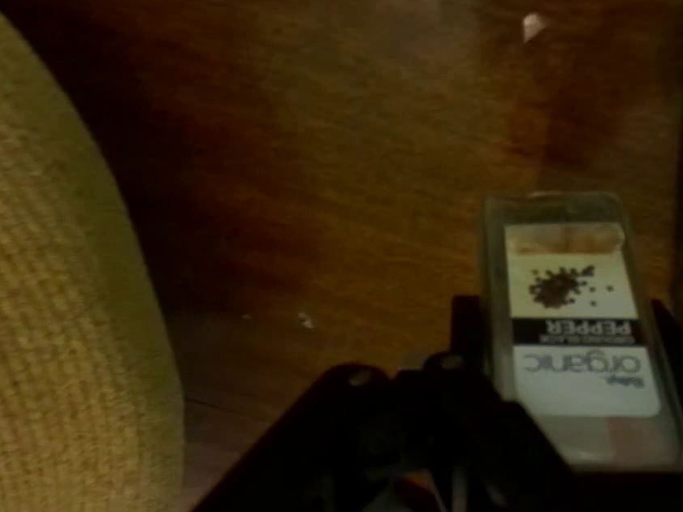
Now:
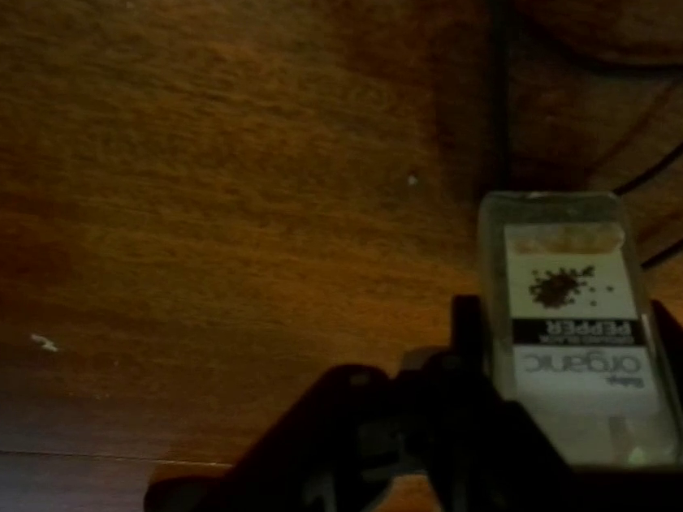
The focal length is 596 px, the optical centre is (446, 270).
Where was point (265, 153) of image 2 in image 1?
[503, 182]
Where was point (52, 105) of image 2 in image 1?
[373, 138]
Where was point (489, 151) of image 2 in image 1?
[674, 193]
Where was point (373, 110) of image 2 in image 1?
[588, 155]
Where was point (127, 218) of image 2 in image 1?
[394, 225]
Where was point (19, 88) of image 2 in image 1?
[357, 126]
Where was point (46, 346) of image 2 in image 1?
[306, 323]
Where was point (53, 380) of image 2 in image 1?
[299, 354]
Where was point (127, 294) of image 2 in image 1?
[375, 286]
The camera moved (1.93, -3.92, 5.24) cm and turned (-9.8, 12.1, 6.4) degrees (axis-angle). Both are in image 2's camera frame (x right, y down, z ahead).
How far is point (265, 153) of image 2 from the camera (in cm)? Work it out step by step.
In image 1: (503, 182)
Lens distortion: small
Without the rotation = (503, 182) rotated by (9.8, -12.1, -6.4) degrees = (360, 74)
Parallax in x = 360 - 265 = 95 px
Pixels from centre = 360 - 446 = -86 px
Depth = (focal length × move right - pixels from centre × move ahead) / parallax = (596 × 1.93 - (-86) × 5.24) / 95 = (1150.28 - (-450.64)) / 95 = 1600.92 / 95 = 16.9 cm
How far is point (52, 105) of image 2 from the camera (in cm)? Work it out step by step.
In image 1: (373, 138)
Lens distortion: small
Without the rotation = (373, 138) rotated by (9.8, -12.1, -6.4) degrees = (209, 33)
Parallax in x = 209 - 52 = 157 px
Pixels from centre = 209 - 446 = -237 px
Depth = (focal length × move right - pixels from centre × move ahead) / parallax = (596 × 1.93 - (-237) × 5.24) / 157 = (1150.28 - (-1241.88)) / 157 = 2392.16 / 157 = 15.2 cm
